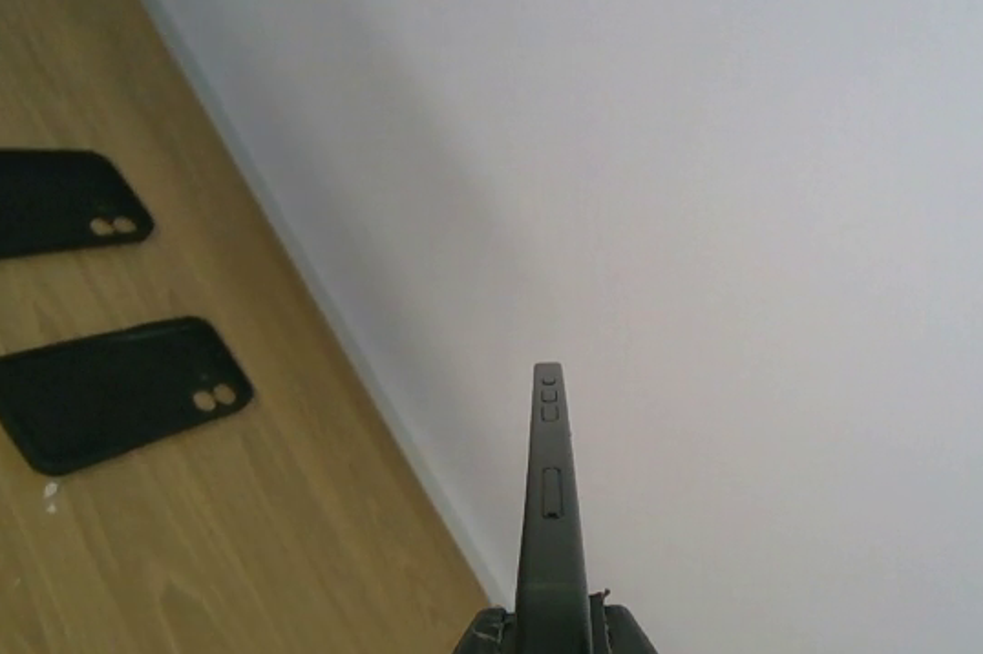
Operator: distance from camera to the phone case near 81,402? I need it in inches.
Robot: 16.6 in
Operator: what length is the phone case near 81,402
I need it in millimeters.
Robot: 152 mm
